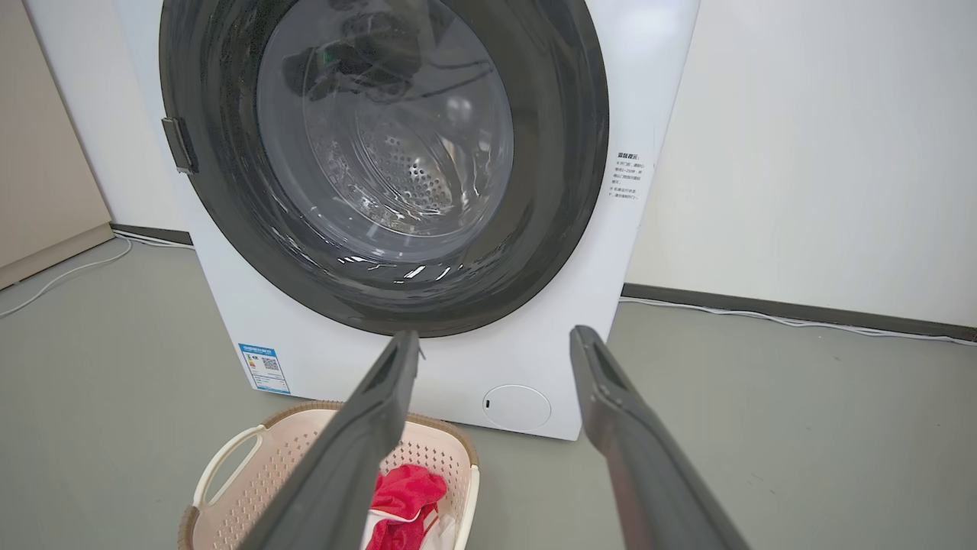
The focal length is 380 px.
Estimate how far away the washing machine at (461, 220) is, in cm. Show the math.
True size ≈ 61.9 cm
Edge pixels: (185, 220), (640, 220)
Size in pixels = 640 - 185 = 455 px
Distance from the camera = focal length * true size / size in pixels = 380 * 61.9 / 455 = 51.7 cm
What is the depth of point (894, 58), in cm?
77.1
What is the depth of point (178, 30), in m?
0.37
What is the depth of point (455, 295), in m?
0.51
